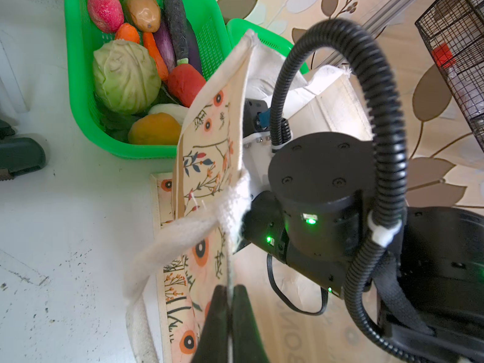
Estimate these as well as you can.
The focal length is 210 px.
* **the green basket seen at column 85, row 39 horizontal side vs hand:** left
* **the green basket seen at column 85, row 39 distance along gripper axis:** 27.7 centimeters
